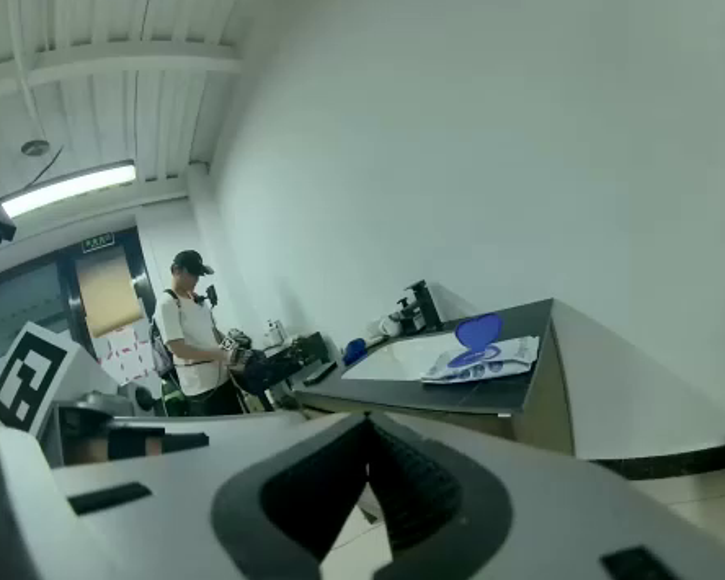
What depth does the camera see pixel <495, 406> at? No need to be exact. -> 0.3 metres
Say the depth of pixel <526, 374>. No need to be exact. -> 0.4 metres
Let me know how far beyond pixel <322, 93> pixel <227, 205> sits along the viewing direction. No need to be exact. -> 1.1 metres
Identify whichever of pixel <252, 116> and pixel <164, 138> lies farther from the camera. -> Pixel <164, 138>
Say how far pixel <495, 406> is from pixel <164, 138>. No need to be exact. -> 2.9 metres
